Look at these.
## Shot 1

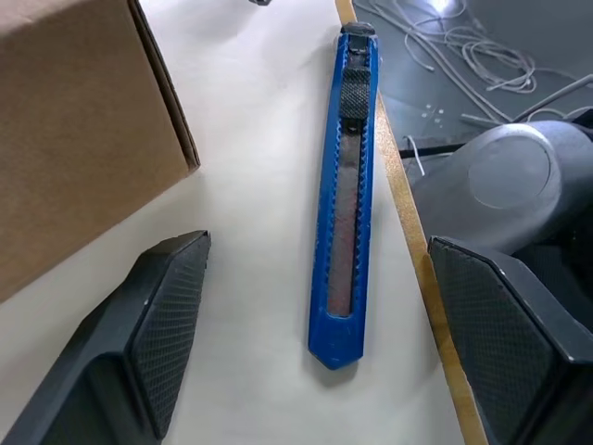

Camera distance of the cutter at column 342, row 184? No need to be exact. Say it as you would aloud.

Eleven centimetres.

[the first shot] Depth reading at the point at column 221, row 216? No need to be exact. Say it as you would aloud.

Eleven centimetres.

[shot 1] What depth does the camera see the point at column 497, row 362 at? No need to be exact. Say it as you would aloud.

Seven centimetres.

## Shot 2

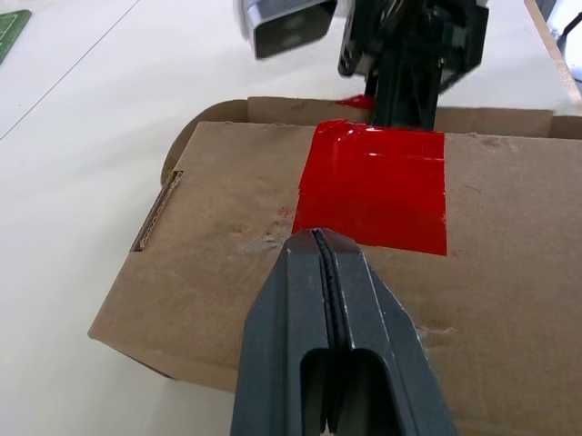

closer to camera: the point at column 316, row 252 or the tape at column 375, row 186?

The point at column 316, row 252.

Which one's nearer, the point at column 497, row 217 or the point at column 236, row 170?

The point at column 497, row 217.

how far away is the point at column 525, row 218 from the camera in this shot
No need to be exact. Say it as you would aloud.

Eleven centimetres.

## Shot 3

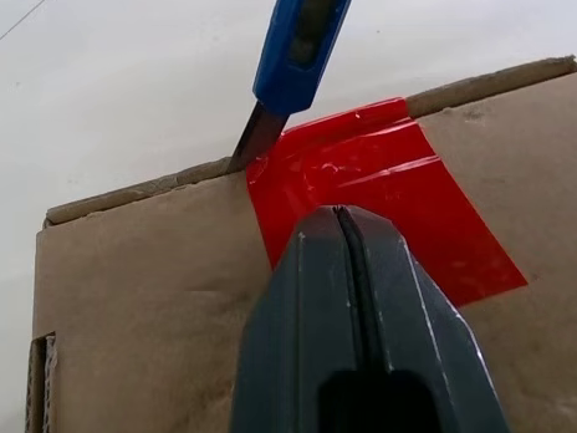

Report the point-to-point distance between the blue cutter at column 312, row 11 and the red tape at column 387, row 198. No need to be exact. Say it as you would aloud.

Four centimetres.

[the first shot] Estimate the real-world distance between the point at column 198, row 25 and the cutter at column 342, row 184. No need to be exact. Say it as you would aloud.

Ten centimetres.

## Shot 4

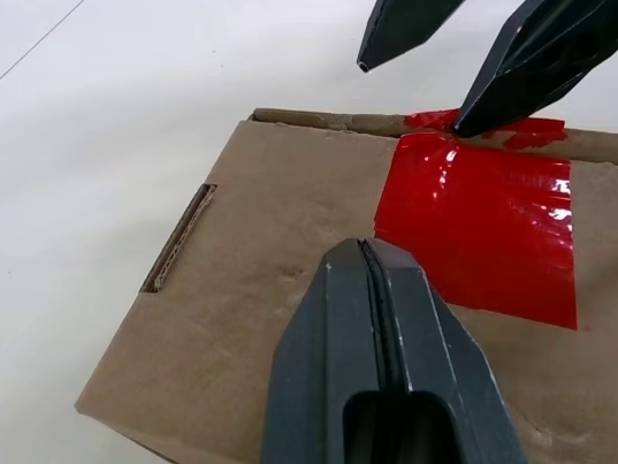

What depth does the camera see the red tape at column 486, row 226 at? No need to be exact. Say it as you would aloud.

Eleven centimetres.

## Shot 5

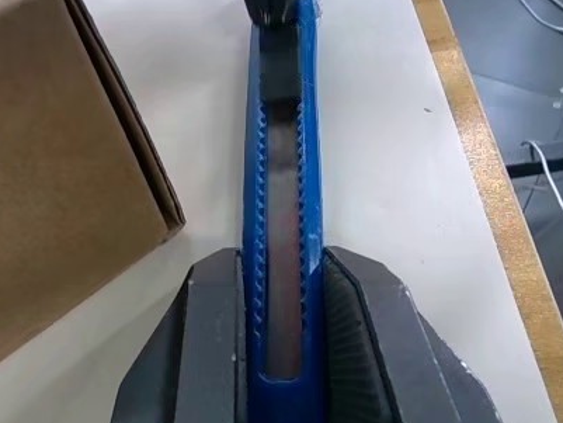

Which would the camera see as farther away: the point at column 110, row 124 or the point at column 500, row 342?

The point at column 500, row 342.

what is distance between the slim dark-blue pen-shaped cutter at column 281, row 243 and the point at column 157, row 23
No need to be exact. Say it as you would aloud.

Nine centimetres.

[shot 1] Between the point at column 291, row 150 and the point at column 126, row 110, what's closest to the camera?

The point at column 126, row 110.

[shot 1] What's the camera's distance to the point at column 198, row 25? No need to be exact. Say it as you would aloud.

Fifteen centimetres.

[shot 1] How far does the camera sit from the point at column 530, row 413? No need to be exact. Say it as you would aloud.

Six centimetres.

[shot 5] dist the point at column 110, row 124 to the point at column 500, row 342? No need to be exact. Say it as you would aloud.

Eight centimetres.

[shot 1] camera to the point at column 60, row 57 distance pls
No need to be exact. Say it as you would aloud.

Six centimetres.

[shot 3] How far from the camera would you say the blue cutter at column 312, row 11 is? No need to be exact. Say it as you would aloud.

Nine centimetres.

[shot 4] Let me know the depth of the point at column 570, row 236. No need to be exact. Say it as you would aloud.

Ten centimetres.

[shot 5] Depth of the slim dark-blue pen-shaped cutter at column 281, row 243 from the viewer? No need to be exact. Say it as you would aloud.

Ten centimetres.

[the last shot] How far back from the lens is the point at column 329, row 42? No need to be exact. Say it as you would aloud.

Fifteen centimetres.

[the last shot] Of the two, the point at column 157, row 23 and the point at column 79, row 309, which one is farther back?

The point at column 157, row 23.

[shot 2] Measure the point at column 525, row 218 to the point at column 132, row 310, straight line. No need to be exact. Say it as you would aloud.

Twelve centimetres.

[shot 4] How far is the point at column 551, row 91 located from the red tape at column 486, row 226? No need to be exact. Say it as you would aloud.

Four centimetres.

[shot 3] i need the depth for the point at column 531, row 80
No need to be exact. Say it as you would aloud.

Thirteen centimetres.

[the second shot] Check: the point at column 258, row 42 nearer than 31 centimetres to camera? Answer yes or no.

Yes.

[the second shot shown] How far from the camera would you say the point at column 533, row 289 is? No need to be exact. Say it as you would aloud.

Nine centimetres.

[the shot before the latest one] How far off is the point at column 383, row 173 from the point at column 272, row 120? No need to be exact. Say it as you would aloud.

Four centimetres.

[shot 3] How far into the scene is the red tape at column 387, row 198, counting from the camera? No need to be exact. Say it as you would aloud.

Eleven centimetres.

